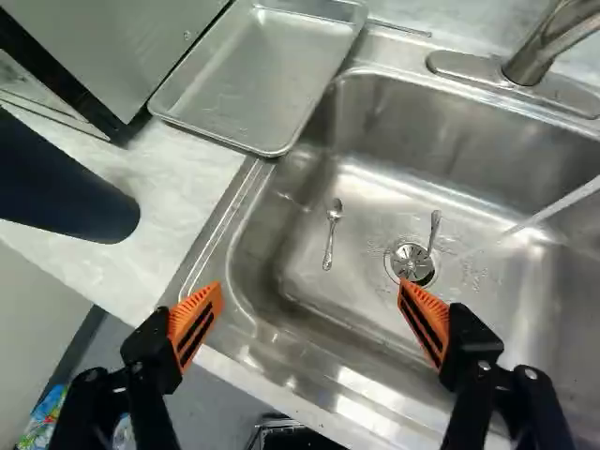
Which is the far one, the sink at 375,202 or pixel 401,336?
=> the sink at 375,202
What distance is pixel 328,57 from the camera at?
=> 0.358 m
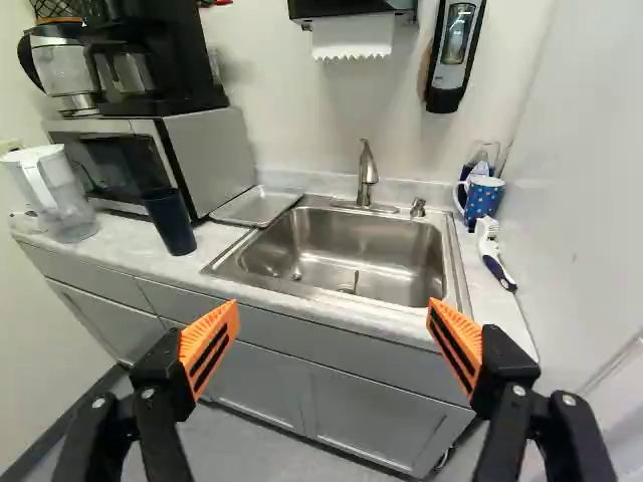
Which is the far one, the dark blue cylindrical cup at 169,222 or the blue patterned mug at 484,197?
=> the blue patterned mug
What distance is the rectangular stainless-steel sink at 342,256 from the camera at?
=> 0.941 m
